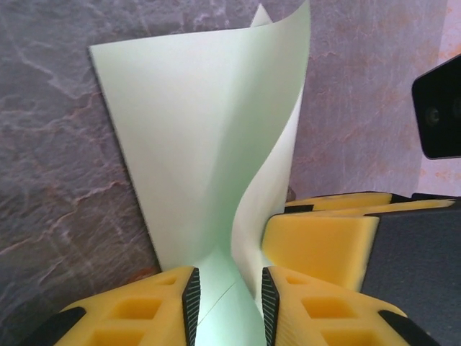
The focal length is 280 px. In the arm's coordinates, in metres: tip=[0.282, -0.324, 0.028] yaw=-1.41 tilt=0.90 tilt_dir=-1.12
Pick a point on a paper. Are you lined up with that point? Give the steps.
Paper: at (204, 104)
Going straight down, the gripper lands at: (197, 263)
Gap right in the image ~ 0.006 m
Gap up in the image ~ 0.056 m
Image right, in the arm's axes = (cos(yaw), sin(yaw)) = (cos(-1.41), sin(-1.41)) = (0.160, -0.987)
Image up, in the arm's axes = (-sin(yaw), cos(yaw)) = (0.987, 0.160)
Move = gap right * image right + gap up * image up = 0.006 * (0.160, -0.987) + 0.056 * (0.987, 0.160) = (0.056, 0.003) m
Goal = tip + move = (0.282, -0.324) + (0.056, 0.003) = (0.338, -0.321) m
Length of the move = sqrt(0.056**2 + 0.003**2) = 0.056 m
Lined up (within 0.02 m)? 0.056 >= 0.02, so no
